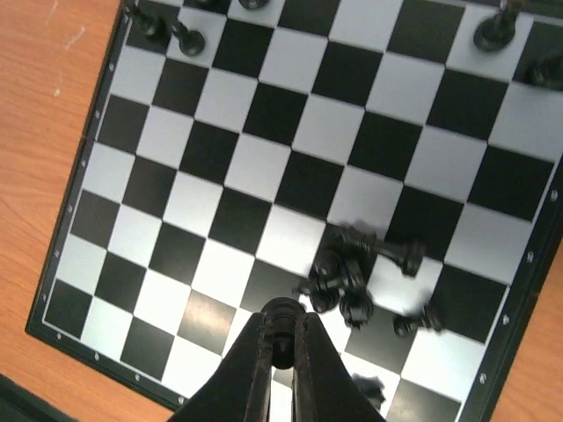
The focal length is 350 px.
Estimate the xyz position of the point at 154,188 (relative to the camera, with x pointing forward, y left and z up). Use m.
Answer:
(0.212, 0.078, 0.013)

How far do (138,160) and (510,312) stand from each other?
0.732 ft

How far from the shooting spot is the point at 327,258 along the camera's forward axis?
0.182 meters

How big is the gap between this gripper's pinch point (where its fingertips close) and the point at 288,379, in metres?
0.115

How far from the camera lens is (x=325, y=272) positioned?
16.6 cm

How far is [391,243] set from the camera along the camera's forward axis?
17.1 cm

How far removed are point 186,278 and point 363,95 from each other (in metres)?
0.146

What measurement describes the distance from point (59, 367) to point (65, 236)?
99 mm

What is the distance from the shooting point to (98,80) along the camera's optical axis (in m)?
0.223

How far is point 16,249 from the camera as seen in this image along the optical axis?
256 mm

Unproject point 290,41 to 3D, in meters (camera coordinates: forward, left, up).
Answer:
(0.193, -0.005, 0.094)

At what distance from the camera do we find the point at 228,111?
201mm

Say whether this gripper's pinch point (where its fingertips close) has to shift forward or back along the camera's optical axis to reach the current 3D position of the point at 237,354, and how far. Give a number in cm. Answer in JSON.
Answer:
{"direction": "back", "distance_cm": 2.9}

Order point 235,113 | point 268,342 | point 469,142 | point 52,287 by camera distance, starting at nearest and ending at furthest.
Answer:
1. point 268,342
2. point 469,142
3. point 235,113
4. point 52,287

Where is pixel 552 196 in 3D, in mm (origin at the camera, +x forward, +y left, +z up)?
(164, -130, 6)

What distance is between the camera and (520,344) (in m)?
0.181

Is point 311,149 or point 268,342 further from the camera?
point 311,149

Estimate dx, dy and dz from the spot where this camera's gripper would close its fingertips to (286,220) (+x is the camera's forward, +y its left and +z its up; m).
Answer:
(0.097, -0.001, 0.026)

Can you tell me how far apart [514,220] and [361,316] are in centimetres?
8.9

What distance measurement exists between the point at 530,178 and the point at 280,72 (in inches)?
5.52

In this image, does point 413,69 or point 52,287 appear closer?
point 413,69

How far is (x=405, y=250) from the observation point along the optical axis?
0.164 metres

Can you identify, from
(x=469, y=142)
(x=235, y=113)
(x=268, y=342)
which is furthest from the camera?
(x=235, y=113)

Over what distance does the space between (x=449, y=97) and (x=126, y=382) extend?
0.822 ft

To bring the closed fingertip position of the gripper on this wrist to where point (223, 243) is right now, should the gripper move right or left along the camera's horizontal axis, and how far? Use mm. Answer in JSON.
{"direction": "left", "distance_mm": 35}

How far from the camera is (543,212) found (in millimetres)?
165
